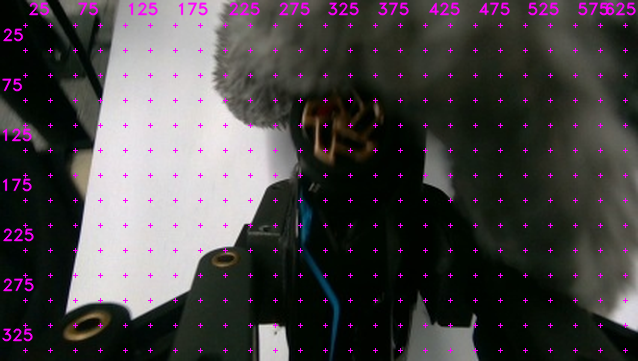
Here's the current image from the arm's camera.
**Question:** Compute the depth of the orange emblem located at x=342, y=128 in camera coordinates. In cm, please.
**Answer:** 7.0 centimeters

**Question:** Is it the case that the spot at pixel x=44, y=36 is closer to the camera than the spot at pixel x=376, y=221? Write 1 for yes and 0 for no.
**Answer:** 0

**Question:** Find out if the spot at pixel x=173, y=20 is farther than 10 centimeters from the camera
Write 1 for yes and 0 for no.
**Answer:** 1

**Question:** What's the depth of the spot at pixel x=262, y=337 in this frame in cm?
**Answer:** 13.8 centimeters

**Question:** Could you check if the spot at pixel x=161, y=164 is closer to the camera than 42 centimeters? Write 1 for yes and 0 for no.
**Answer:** 1

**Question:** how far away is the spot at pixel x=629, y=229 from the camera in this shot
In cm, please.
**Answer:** 5.7 centimeters

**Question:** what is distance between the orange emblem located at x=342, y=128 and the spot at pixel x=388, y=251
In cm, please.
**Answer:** 2.9 centimeters

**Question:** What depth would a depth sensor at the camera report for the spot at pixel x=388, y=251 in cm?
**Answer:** 7.3 centimeters

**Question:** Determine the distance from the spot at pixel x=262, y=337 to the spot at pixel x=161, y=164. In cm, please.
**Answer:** 10.7 centimeters

